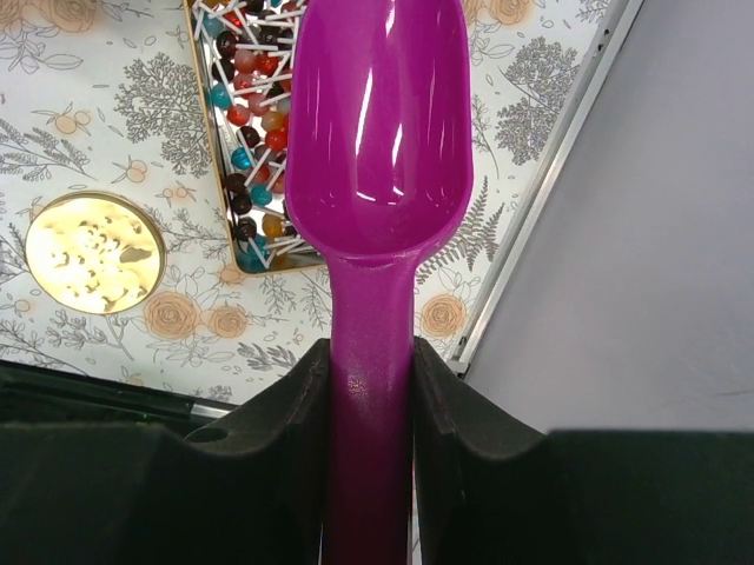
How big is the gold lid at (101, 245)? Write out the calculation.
Real span ≈ 8.4 cm
Edge pixels: (55, 298), (135, 207)
Span in the image = √((135 − 55)² + (298 − 207)²) = 121 px
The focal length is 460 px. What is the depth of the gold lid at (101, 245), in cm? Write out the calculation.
Depth = focal length × real span / span in the image = 460 × 8.4 / 121 = 31.9 cm
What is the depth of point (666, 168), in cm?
31.5
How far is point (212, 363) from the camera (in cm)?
36.5
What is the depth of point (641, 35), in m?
0.362
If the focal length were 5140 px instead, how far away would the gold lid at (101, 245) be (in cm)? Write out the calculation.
Depth = focal length × real span / span in the image = 5140 × 8.4 / 121 = 356.8 cm
